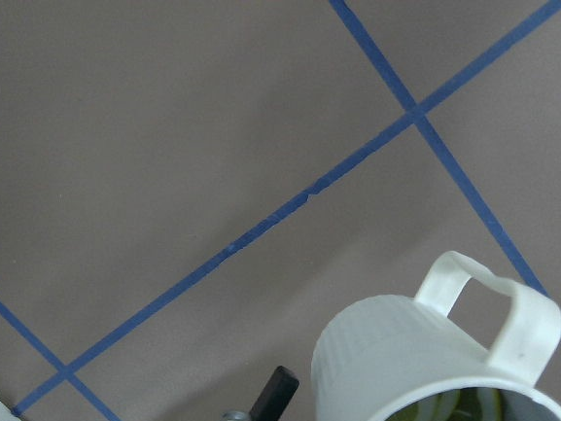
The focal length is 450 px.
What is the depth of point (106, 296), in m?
0.40
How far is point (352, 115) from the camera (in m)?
0.35
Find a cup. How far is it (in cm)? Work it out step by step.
Location: (391, 352)
Opposite edges: (313, 359), (548, 359)
Apparent size = 548 - 313 = 235 px
Real size ~ 9.2 cm
Distance from the camera = focal length * real size / apparent size = 450 * 9.2 / 235 = 17.6 cm
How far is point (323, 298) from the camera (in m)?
0.39
